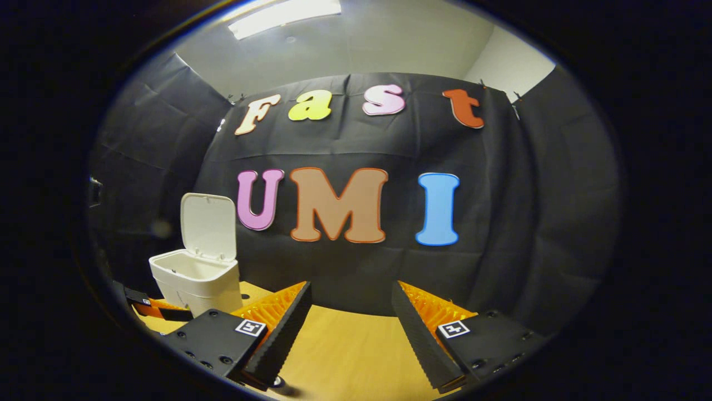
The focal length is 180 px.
nearer the camera, the point at (431,318) or the point at (252,223): point at (431,318)
line length the point at (418,119) to the point at (431,318) (centimetres): 77
farther from lens, the point at (463,219) or the point at (400,294): point at (463,219)
the point at (418,119) depth (from camera) (centimetres): 61
the point at (347,179) z-depth (centimetres): 63
distance between the point at (252,223) and the point at (411,225) (centimetres): 64
